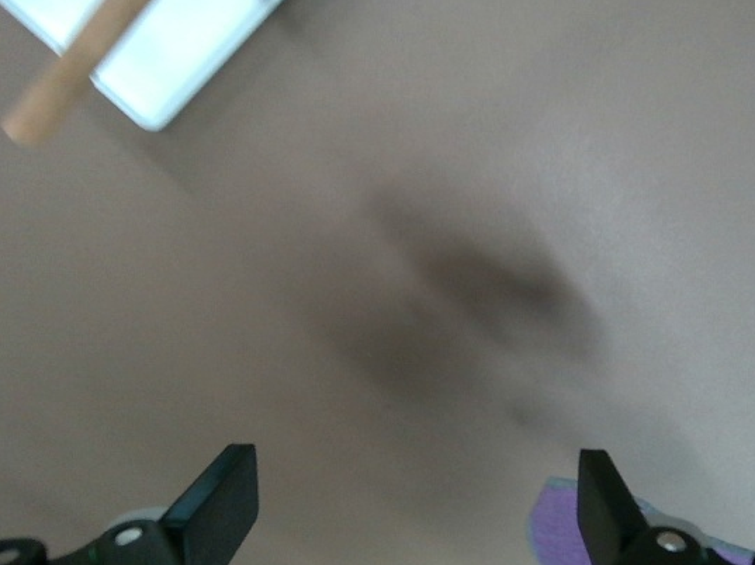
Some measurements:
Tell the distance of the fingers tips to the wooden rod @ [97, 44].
0.211 metres

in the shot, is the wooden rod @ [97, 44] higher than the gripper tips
yes

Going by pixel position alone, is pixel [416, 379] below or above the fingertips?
above

